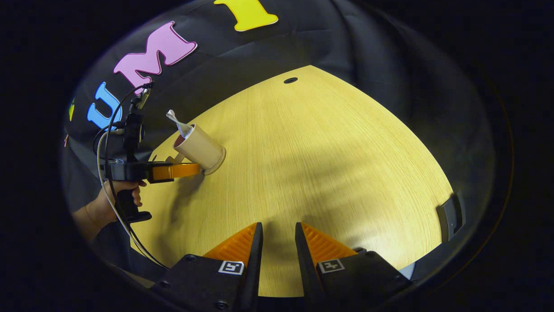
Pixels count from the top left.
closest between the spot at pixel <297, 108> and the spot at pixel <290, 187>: spot at pixel <290, 187>
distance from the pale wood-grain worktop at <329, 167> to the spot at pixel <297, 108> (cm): 19.0
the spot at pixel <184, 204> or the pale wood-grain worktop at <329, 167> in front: pale wood-grain worktop at <329, 167>
